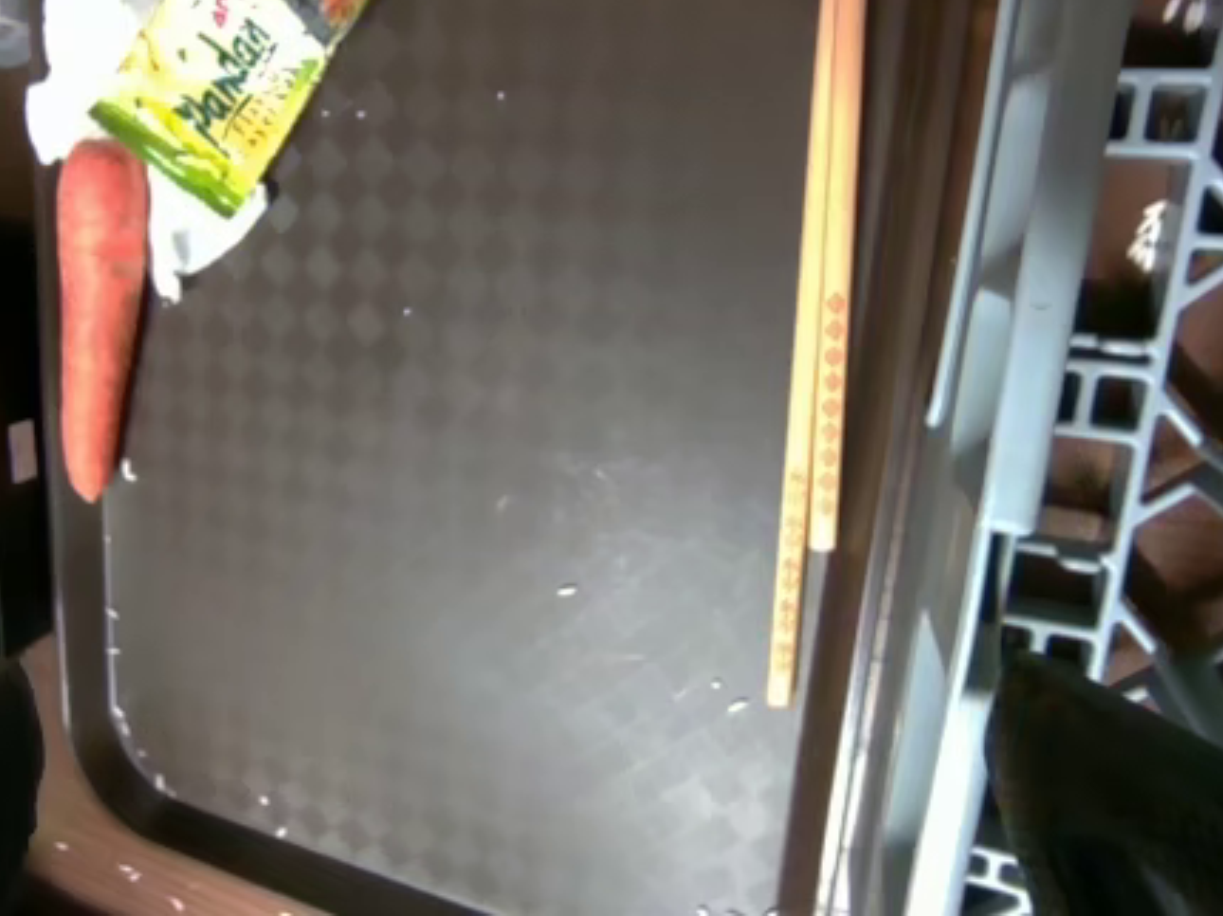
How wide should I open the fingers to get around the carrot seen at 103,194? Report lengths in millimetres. Approximately 25 mm.
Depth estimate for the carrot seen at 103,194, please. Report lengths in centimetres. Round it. Approximately 31 cm.
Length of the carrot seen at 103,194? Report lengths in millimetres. Approximately 129 mm.
